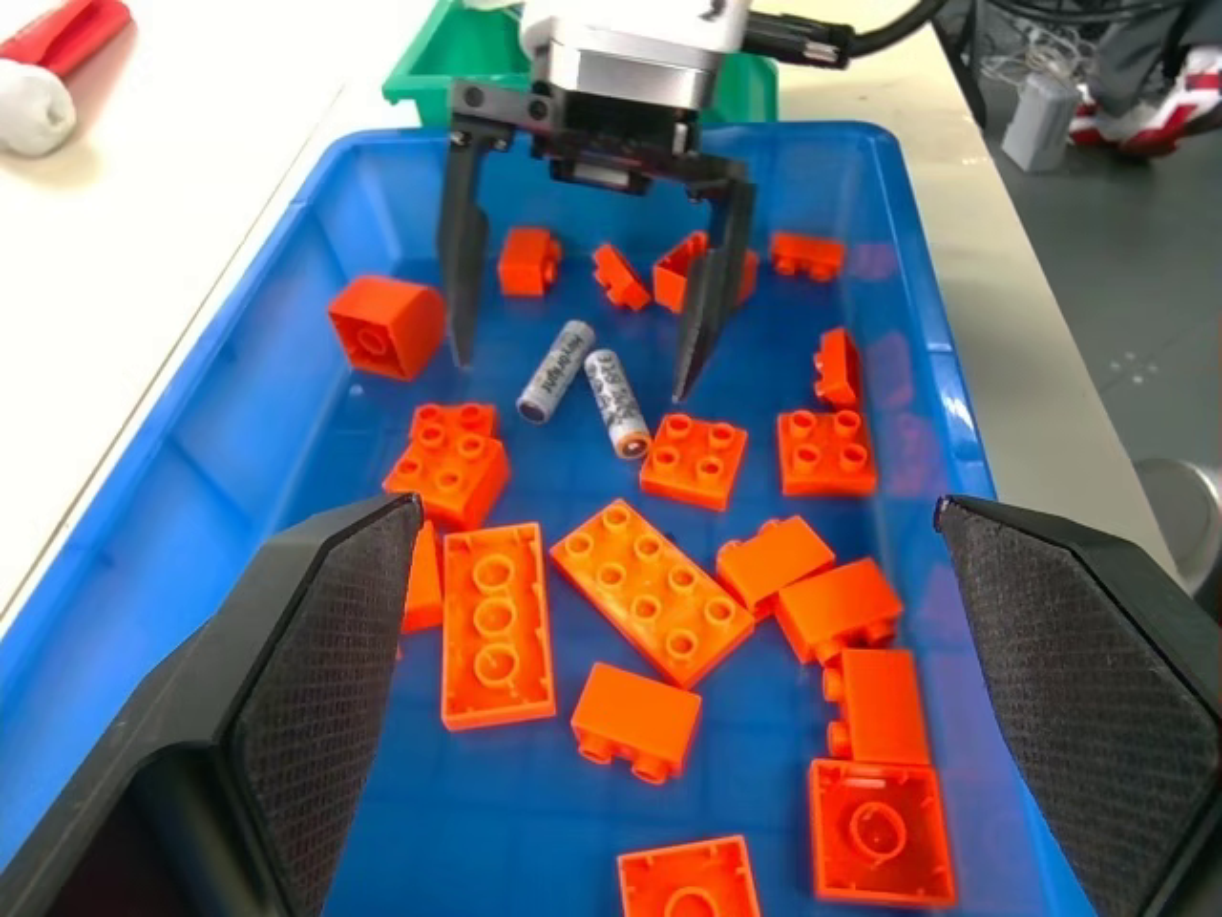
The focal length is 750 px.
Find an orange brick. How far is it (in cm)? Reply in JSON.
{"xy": [499, 682], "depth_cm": 20.0}
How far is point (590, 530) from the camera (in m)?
0.23
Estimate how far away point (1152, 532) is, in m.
0.22
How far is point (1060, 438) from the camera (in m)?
0.24
